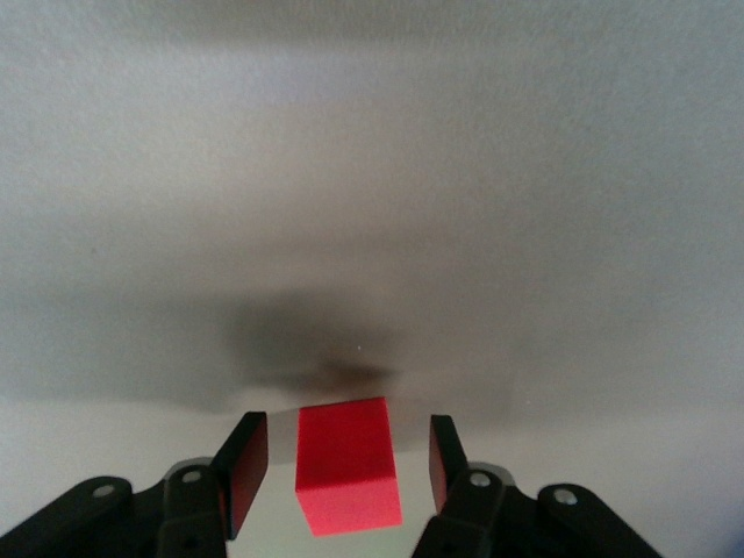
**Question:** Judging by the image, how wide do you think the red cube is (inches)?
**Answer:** 1.4 inches

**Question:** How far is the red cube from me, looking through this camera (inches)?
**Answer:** 6.2 inches

